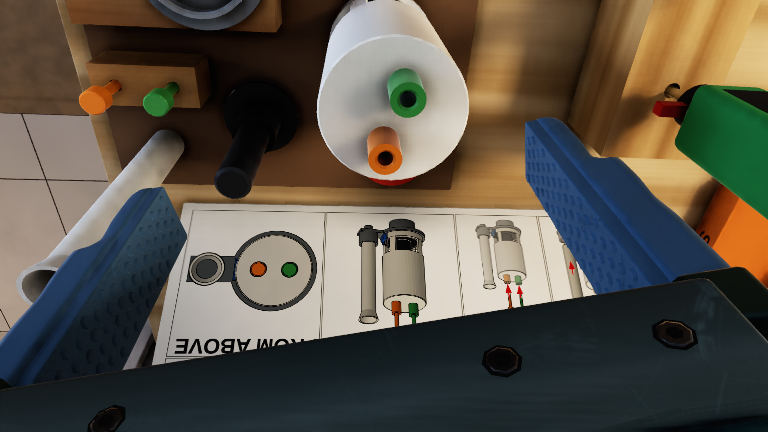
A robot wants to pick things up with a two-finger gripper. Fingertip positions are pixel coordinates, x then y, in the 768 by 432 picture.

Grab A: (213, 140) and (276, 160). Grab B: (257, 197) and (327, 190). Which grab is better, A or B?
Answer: A

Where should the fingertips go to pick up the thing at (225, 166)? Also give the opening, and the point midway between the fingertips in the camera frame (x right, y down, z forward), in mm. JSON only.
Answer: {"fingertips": [[211, 144], [275, 171]], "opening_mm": 45, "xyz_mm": [-94, -39, 324]}

